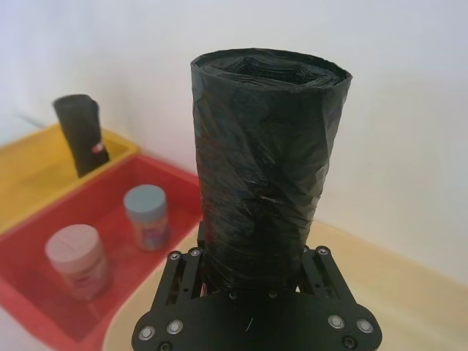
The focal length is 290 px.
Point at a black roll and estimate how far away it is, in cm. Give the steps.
Pixel: (79, 131)
Edge pixels: (71, 95), (97, 167)
Size in pixels = √((97 - 71)² + (167 - 95)²) = 77 px
Actual size ≈ 10.5 cm
Distance = focal length × actual size / size in pixels = 290 × 10.5 / 77 = 39.5 cm
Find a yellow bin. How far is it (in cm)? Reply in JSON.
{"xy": [36, 164], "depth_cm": 49.1}
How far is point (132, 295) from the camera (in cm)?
26.1
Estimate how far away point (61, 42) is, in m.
0.45
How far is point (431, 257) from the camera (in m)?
0.29
